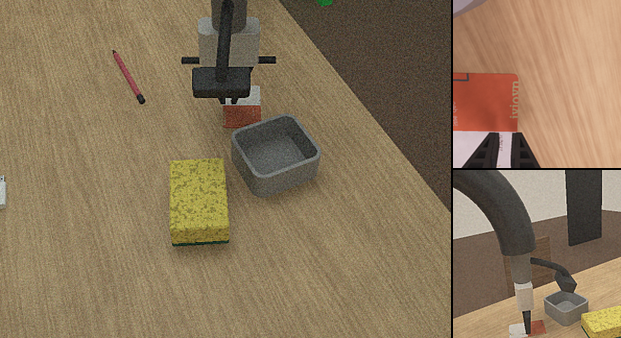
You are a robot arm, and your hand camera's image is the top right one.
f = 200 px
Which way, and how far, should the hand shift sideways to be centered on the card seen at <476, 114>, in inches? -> The off-center distance of the card seen at <476, 114> from the gripper centerline is 0.8in to the left.
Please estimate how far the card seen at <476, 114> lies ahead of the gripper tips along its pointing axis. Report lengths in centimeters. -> To be level with the card seen at <476, 114>, the gripper must still advance 0.8cm.
